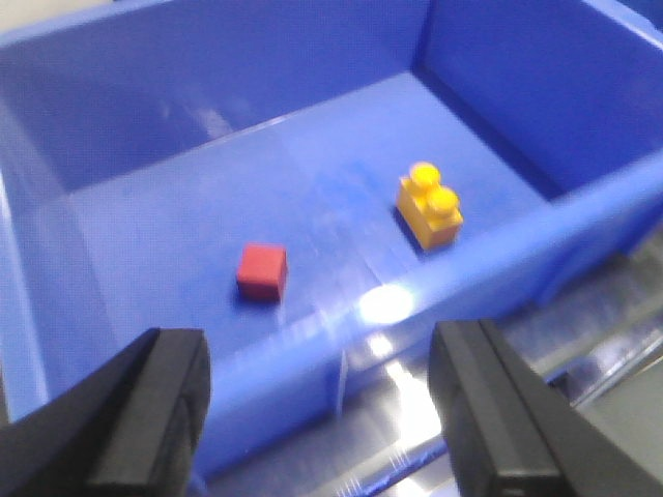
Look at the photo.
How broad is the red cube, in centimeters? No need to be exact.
4 cm
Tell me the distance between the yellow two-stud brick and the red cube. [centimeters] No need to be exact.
15 cm
